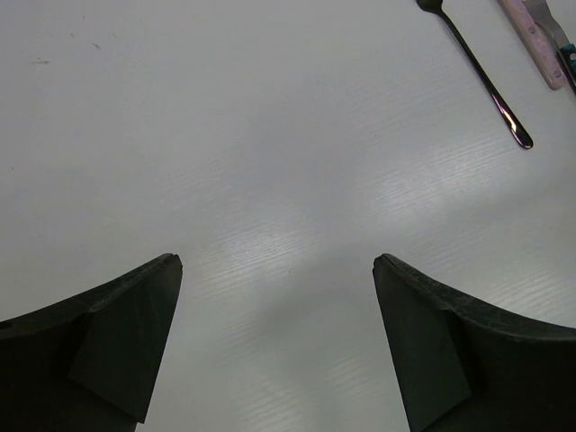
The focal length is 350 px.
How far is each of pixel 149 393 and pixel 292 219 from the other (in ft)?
0.653

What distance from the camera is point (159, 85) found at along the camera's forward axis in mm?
321

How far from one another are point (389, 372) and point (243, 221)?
17.3 cm

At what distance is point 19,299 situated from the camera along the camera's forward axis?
11.75 inches

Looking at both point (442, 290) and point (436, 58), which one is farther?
point (436, 58)

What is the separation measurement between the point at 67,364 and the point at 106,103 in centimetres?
30.6

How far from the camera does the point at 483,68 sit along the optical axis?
317mm

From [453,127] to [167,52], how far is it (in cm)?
26.9

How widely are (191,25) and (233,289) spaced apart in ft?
0.813

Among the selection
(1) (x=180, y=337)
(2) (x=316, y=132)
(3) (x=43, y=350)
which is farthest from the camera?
(2) (x=316, y=132)

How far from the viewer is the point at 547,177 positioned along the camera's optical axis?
0.303 meters

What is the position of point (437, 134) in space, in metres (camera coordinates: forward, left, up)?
(0.310, -0.130, 0.077)

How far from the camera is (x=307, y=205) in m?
0.304

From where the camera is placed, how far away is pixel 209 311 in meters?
0.294

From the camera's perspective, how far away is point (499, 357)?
0.062 metres

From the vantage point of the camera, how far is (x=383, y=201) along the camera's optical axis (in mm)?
303

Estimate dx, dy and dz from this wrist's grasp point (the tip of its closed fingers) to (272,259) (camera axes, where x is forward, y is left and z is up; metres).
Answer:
(0.149, 0.010, -0.016)

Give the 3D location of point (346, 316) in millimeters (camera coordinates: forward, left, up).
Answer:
(292, -47, -79)

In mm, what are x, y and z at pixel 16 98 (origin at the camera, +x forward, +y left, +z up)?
(322, 253, 113)

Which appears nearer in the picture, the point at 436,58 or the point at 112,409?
the point at 112,409

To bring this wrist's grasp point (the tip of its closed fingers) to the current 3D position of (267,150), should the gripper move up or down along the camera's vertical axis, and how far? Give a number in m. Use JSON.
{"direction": "up", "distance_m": 0.078}

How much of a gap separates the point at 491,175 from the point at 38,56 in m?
0.429

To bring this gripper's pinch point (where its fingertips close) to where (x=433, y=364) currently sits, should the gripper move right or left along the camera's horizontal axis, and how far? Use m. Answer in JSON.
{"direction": "right", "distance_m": 0.043}

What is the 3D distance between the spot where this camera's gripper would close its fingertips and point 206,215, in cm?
17.0

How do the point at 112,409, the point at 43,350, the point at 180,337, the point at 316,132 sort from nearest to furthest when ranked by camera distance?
1. the point at 43,350
2. the point at 112,409
3. the point at 180,337
4. the point at 316,132

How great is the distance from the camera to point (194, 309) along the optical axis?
29.5 centimetres
